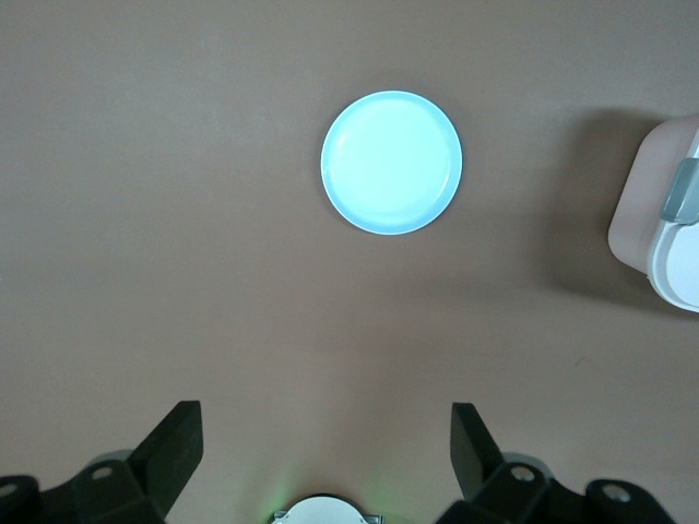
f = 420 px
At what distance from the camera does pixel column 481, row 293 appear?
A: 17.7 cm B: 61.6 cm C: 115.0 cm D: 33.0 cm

B

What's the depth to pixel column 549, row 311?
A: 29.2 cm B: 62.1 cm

B

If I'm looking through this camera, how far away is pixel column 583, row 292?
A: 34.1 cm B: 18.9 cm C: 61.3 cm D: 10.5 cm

C

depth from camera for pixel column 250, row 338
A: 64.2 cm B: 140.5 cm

A

